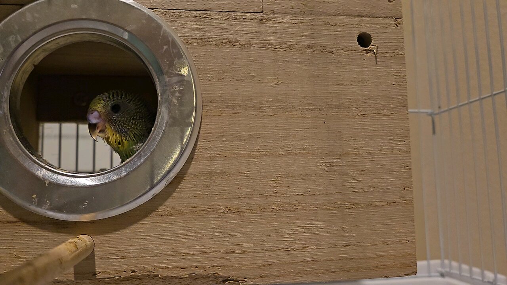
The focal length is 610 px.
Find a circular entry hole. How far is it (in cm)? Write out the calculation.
Location: (71, 101)
Endpoints: (19, 137), (147, 68)
Size in pixels = sqrt((147 - 19)^2 + (137 - 68)^2) = 145 px
Physical size ≈ 4.9 cm
Distance from the camera = focal length * physical size / size in pixels = 610 * 4.9 / 145 = 20.6 cm
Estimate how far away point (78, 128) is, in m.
0.21
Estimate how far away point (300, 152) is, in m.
0.16
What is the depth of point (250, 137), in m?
0.16
